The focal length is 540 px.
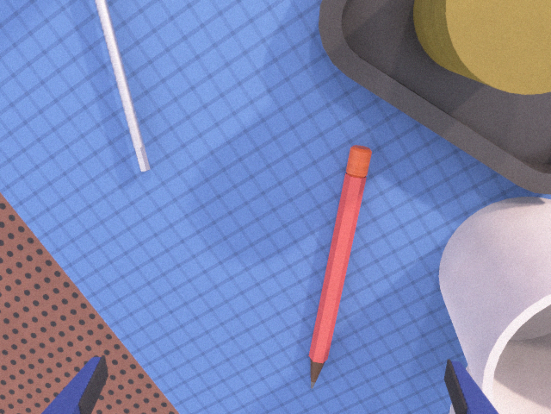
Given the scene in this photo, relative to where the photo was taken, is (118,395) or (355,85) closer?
(355,85)

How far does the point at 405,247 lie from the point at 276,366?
3.37 inches

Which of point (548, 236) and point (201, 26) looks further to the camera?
point (201, 26)

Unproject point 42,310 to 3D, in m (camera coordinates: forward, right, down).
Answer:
(1.349, -0.568, 0.254)

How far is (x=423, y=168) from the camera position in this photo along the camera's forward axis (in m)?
0.219

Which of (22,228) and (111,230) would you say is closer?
(111,230)

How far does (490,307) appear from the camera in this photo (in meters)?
0.167

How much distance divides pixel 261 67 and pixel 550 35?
11.1 centimetres

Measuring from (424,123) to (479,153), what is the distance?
0.024m

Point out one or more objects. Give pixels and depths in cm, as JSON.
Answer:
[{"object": "screwdriver", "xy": [122, 83], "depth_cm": 21.3}, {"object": "cylinder", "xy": [521, 39], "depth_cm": 13.6}, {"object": "pencil", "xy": [338, 257], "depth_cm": 22.7}, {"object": "tray", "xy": [518, 124], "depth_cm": 20.6}]

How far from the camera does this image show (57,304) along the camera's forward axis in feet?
4.391

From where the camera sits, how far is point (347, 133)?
21.8 cm

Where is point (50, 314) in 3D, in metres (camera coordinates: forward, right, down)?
(1.349, -0.549, 0.262)

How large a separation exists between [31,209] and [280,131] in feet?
0.386

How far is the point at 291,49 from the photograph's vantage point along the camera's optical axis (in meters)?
0.211

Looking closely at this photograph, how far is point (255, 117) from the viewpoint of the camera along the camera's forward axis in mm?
221

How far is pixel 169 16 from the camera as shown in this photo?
21.2 cm

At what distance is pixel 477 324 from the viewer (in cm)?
17.1
